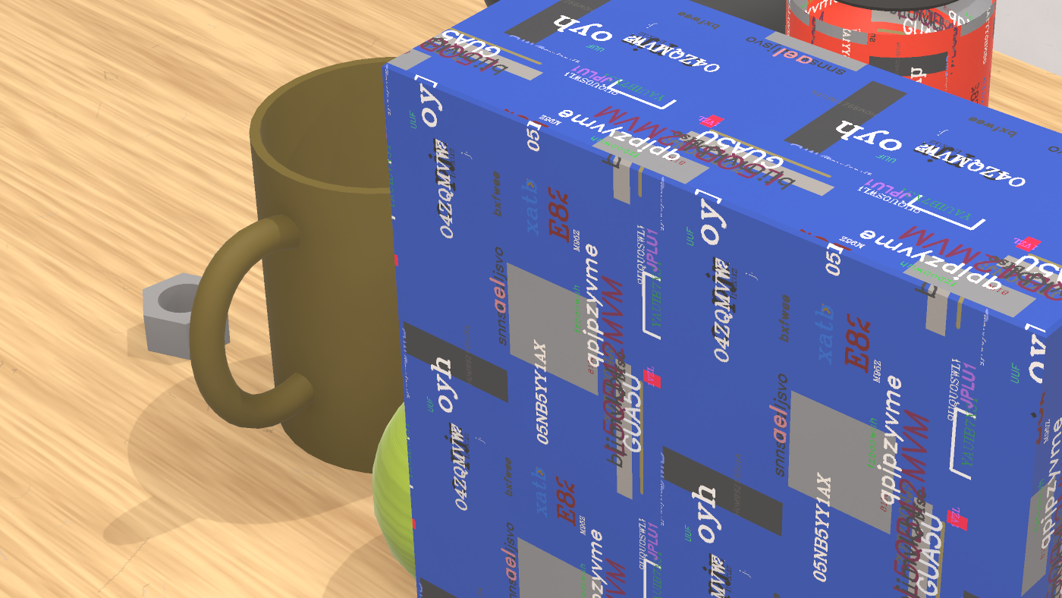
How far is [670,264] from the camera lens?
51.4 cm

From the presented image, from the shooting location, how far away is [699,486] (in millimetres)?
538

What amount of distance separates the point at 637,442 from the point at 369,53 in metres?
0.461

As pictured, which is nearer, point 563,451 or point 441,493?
point 563,451

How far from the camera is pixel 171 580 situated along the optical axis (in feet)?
2.394

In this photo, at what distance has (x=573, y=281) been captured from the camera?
53.6 cm

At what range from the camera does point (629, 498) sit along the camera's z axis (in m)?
0.555

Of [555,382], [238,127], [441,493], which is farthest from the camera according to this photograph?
[238,127]

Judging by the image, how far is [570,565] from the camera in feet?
1.901

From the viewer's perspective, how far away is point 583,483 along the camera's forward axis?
563mm

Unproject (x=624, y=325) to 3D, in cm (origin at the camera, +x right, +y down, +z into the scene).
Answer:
(1.9, 0.5, 53.1)

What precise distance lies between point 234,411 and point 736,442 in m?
0.248

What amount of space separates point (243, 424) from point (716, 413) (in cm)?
25.1

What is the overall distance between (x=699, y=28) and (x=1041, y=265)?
110 millimetres

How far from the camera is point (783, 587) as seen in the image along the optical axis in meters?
0.535

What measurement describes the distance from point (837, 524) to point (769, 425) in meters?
0.023

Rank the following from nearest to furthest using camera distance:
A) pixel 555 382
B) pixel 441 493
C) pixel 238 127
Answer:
pixel 555 382 < pixel 441 493 < pixel 238 127

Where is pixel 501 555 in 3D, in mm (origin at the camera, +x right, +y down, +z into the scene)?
(-7, 58, 595)

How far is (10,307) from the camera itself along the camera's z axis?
33.31 inches

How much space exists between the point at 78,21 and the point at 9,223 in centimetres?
14.6

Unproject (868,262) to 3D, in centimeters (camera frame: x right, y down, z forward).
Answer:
(6.1, -0.7, 47.9)

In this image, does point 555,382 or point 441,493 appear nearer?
point 555,382

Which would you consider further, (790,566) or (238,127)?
(238,127)
